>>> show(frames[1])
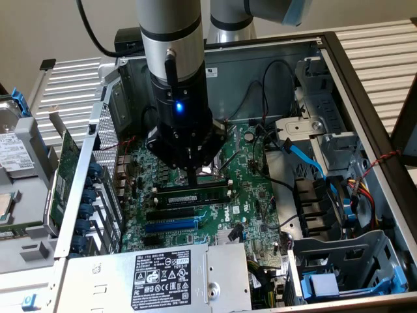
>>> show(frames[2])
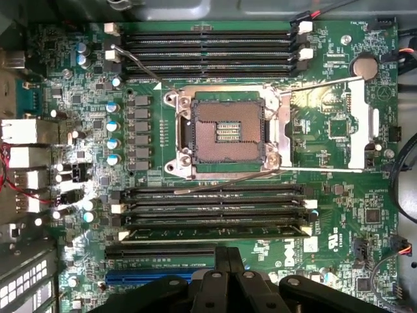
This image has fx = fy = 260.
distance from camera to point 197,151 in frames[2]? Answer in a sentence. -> Along the camera's viewing axis, point 197,151 in frames[2] is 8.2 inches out.
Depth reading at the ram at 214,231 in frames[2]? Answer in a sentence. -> From where the picture was taken, the ram at 214,231 in frames[2] is about 7.7 inches away.
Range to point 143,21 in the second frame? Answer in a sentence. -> The z-distance from the camera to point 143,21 in the second frame is 8.1 inches.
